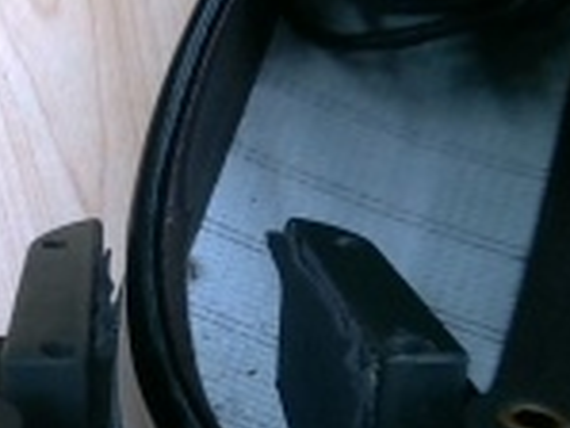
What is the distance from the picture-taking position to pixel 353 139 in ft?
0.633

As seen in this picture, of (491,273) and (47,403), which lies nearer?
(47,403)

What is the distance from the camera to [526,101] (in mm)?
197

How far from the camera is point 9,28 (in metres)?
0.190

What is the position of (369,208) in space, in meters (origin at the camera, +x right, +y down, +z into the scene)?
(0.018, -0.001, 0.192)

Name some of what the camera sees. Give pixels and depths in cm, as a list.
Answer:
- grey insole [426,173]: 19.4 cm

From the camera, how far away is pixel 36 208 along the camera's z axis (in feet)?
0.608

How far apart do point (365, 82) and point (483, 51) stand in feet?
0.087

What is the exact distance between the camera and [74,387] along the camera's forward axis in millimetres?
72

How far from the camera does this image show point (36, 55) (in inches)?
7.46

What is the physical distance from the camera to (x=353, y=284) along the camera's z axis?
89mm

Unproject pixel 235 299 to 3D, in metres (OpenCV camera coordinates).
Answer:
(-0.012, 0.019, 0.185)

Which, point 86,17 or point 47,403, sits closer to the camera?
point 47,403

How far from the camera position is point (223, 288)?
0.608 feet

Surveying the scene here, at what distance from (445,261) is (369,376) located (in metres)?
0.118

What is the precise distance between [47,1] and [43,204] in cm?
4.9
